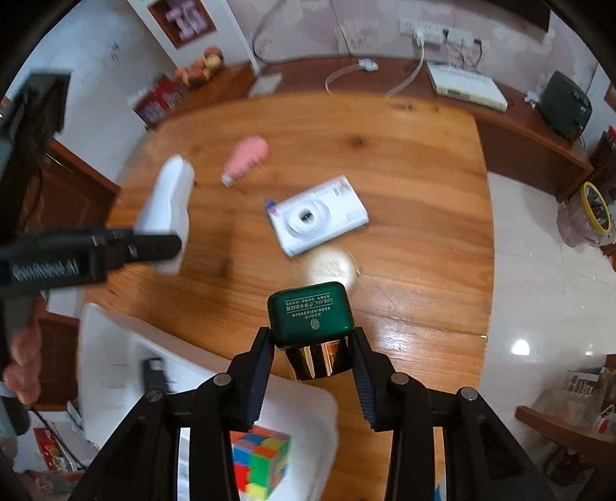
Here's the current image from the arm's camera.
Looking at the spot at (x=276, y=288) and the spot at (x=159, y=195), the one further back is the spot at (x=276, y=288).
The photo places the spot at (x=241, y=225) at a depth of 26.0 cm.
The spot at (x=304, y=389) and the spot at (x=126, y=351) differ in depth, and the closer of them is the spot at (x=304, y=389).
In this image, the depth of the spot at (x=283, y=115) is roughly 30.1 cm.
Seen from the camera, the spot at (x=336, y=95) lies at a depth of 29.4 cm.
